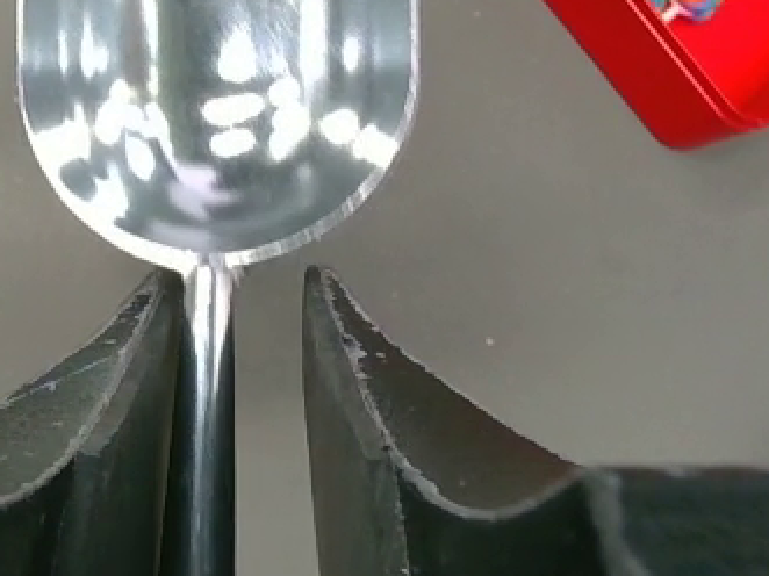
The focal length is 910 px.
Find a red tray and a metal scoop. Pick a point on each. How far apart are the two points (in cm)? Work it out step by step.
Red tray: at (707, 101), depth ≈ 42.1 cm
Metal scoop: at (221, 19), depth ≈ 13.7 cm
Gap across the image ≈ 21.3 cm
Depth gap = 42.1 - 13.7 = 28.4 cm
Straight-line distance = √(gap across the image² + depth gap²) = √(21.3² + 28.4²) = 35.5 cm
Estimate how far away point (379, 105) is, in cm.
12.9
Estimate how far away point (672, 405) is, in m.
0.45
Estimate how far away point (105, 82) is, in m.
0.14
